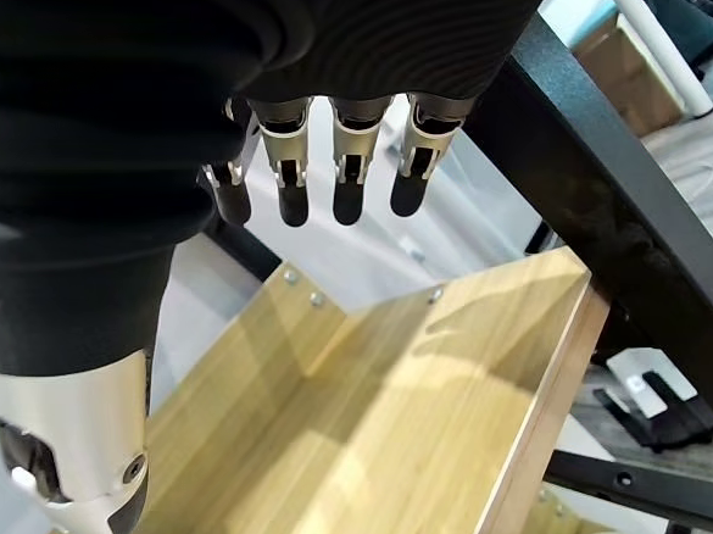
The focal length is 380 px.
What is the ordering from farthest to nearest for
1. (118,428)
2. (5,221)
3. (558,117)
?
(558,117), (118,428), (5,221)

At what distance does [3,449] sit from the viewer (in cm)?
5.7

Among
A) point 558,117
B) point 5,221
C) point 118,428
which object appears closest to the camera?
point 5,221

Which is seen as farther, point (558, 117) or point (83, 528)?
point (558, 117)

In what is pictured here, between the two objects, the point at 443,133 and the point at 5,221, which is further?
the point at 443,133

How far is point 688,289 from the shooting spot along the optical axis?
0.357 ft

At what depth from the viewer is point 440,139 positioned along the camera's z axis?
120mm

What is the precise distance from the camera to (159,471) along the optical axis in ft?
0.988

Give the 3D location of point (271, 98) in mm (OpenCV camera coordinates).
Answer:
(-18, -35, 82)

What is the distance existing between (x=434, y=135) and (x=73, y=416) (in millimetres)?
109

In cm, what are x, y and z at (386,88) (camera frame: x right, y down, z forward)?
(0.6, -3.5, 7.9)

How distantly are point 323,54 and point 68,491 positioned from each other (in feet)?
0.290

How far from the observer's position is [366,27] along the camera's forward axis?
64mm

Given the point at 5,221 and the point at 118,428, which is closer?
the point at 5,221

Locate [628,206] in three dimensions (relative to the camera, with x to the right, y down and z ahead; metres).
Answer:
(0.068, -0.015, 0.104)

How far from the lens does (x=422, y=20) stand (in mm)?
63

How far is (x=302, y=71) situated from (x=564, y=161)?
71 millimetres

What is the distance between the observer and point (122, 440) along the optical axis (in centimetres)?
6.4

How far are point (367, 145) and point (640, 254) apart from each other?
0.304ft

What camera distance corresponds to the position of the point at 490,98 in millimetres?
103

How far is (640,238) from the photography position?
0.350 ft

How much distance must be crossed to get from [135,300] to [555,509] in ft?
1.720
